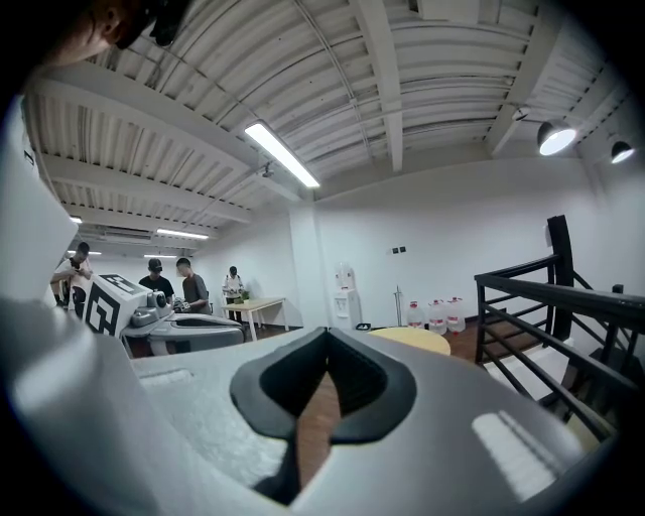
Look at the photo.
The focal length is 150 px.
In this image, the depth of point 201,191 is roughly 2.23 m.
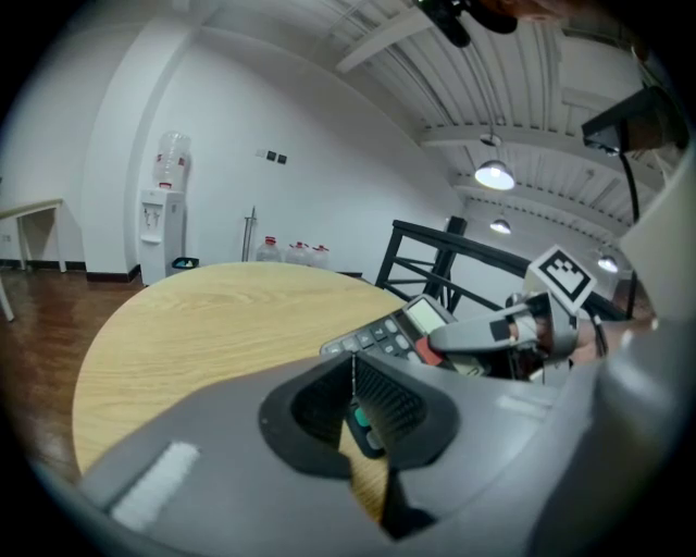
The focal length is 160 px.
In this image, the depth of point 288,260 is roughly 1.78 m.
